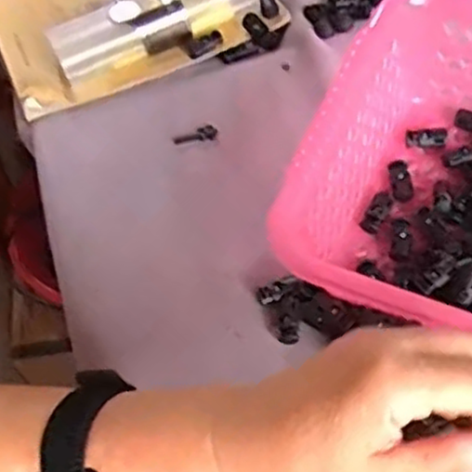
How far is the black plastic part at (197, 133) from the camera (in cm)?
49.2
